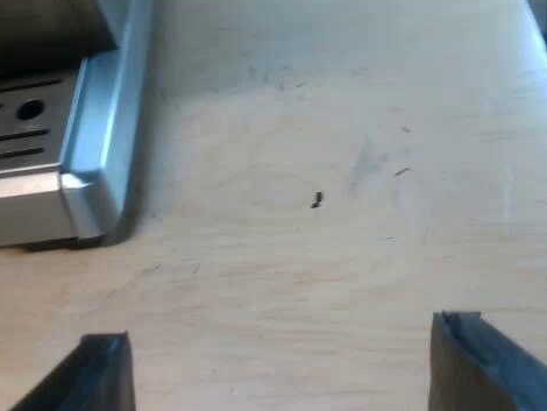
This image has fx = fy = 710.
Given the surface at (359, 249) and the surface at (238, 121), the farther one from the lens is the surface at (238, 121).
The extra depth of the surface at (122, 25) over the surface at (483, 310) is 0.130m.
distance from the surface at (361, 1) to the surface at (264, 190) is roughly 0.201m
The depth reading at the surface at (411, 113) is 0.472m.
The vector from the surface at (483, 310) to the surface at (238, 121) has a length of 0.216m.
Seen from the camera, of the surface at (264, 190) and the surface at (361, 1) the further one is the surface at (361, 1).
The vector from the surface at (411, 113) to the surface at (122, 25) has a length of 0.209m.
